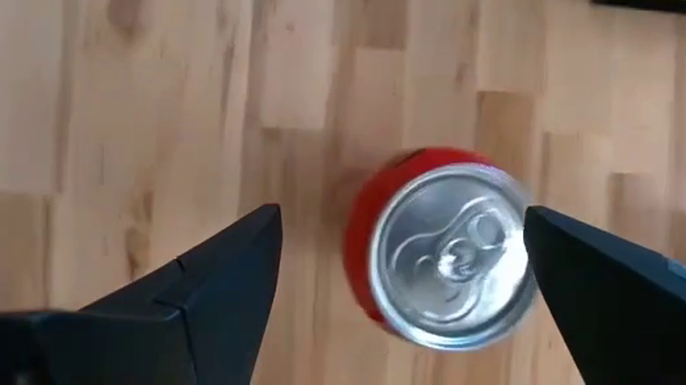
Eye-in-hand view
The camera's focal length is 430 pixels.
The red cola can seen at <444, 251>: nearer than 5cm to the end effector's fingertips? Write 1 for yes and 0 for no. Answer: 1
